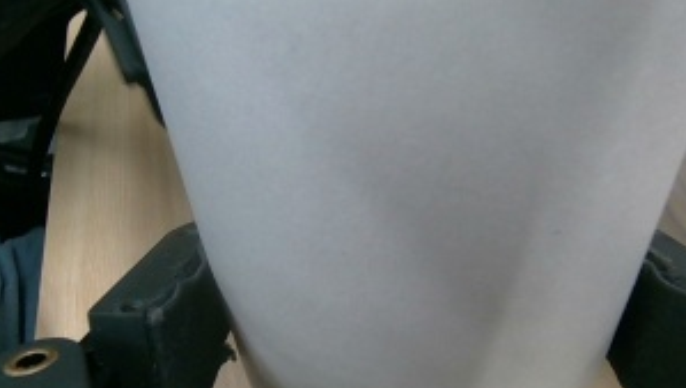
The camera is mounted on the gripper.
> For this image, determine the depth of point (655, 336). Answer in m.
0.073
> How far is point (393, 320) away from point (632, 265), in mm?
33
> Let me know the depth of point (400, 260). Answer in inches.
2.2
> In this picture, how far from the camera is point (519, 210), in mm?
51
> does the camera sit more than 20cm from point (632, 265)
no
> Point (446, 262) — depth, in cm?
5.5
